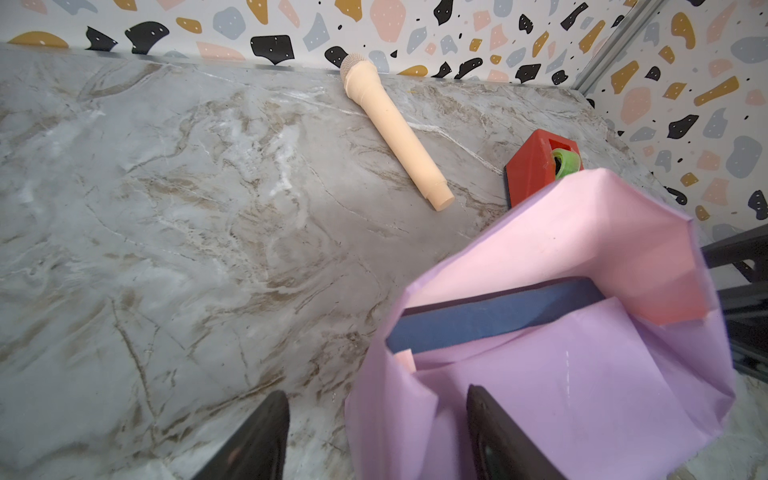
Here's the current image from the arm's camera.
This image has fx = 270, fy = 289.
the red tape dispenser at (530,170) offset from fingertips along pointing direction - 271 mm.
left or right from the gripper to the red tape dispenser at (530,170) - Right.
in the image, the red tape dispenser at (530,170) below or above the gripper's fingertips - Above.
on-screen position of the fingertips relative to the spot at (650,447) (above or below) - Above.
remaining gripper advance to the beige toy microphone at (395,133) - 292 mm.
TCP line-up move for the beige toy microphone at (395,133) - 24 mm to the right; 64 mm up.
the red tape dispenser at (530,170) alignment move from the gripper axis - 189 mm to the right; 26 mm up.
